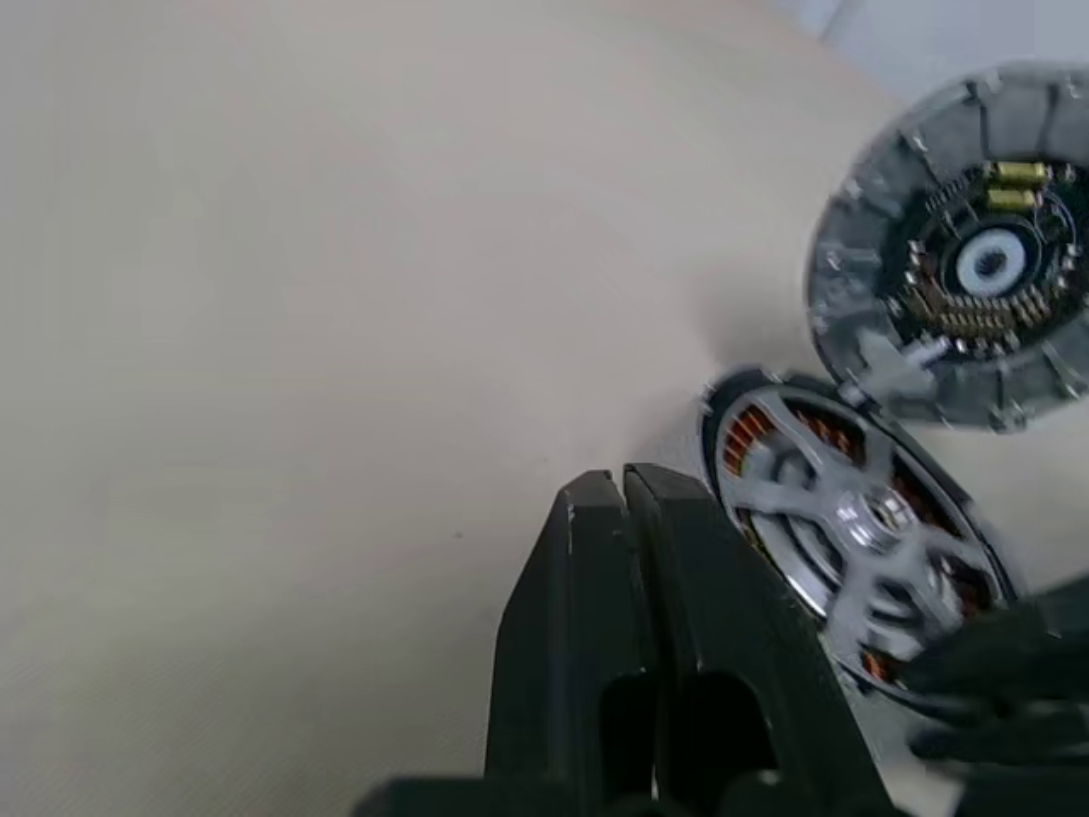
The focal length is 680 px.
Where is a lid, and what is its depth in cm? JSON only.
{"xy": [946, 262], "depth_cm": 17.0}
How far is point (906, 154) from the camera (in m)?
0.16
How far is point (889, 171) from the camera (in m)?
0.17
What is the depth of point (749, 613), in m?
0.07
